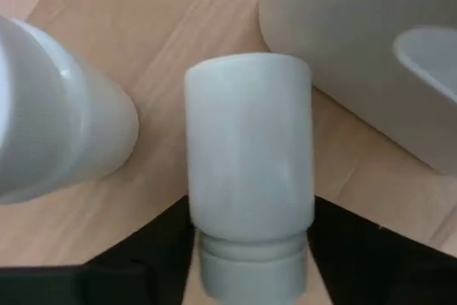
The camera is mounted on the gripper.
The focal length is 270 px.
To bring the jaws onto the small white pill bottle vertically in the wrist view, the gripper should travel 2.5 cm up.
